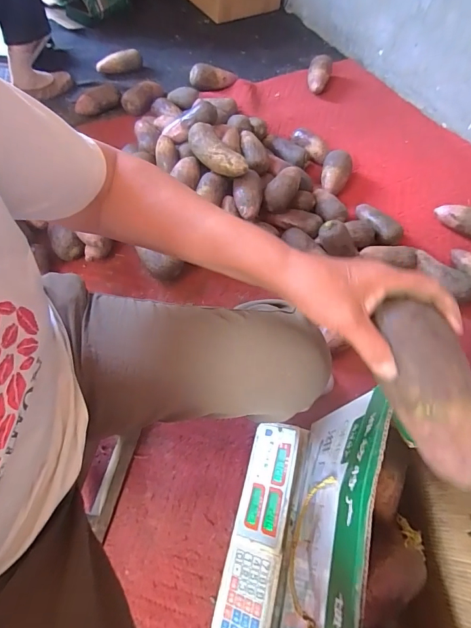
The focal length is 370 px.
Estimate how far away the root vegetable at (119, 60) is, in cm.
134.2
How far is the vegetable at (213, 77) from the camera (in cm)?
133.2
